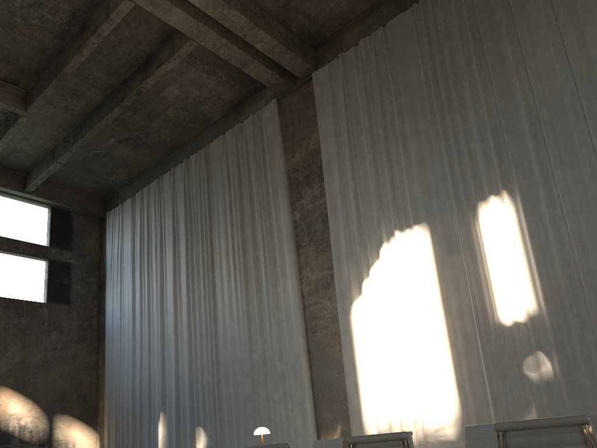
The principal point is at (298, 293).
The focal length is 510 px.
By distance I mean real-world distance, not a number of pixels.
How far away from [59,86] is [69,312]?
6996 millimetres

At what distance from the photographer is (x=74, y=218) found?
16.5 metres

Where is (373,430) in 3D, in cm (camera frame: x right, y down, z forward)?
(130, 239, 891)

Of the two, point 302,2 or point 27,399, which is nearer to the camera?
point 302,2

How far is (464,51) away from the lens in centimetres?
877

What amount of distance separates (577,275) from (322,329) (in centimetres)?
464

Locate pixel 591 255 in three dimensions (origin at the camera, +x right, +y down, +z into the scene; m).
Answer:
(4.00, -0.51, 6.99)

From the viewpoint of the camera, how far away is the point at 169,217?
14127 millimetres

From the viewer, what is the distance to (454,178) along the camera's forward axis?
8.55 meters

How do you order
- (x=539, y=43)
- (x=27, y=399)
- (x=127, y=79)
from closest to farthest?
(x=539, y=43) → (x=127, y=79) → (x=27, y=399)

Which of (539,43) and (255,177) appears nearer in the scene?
(539,43)

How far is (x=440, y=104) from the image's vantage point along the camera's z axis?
894 cm

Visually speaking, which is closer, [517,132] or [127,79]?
[517,132]

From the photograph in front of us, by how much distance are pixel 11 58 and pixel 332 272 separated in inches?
322

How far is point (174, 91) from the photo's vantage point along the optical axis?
40.4 ft

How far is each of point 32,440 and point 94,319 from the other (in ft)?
13.0

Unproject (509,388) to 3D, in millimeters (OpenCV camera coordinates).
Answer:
(3080, 1390, 7466)

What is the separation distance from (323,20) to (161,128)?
5325 mm

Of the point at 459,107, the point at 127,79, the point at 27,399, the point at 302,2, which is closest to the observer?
the point at 459,107

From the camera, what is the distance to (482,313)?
26.0ft

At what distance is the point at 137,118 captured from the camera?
13194 mm

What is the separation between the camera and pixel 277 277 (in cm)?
1105

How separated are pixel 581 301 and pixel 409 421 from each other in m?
3.19
